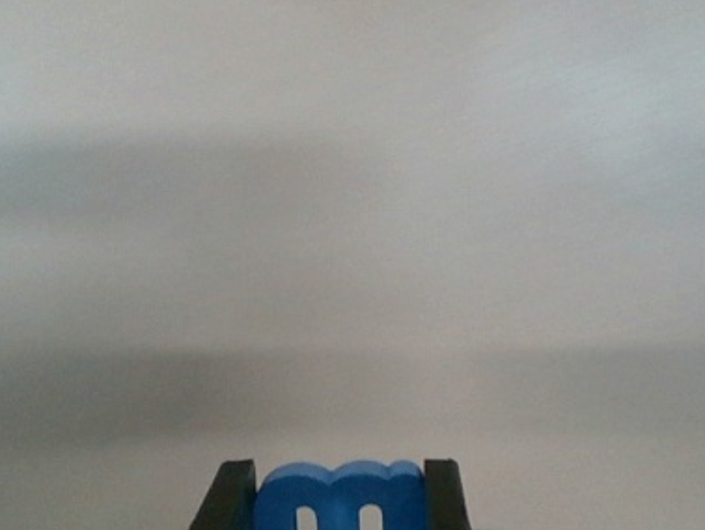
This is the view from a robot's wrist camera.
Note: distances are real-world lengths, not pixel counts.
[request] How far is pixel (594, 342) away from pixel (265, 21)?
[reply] Close to 0.169 metres.
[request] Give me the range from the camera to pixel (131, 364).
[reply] Approximately 0.276 metres.
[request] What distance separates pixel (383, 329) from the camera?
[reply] Maybe 0.272 metres.
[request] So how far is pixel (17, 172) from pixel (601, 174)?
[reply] Best guess: 0.213 metres.
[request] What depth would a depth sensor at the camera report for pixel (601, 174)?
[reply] About 0.260 metres.
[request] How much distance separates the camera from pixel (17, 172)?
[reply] Roughly 0.266 metres from the viewpoint.
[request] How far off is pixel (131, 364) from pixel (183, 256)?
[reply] Looks like 0.046 metres.
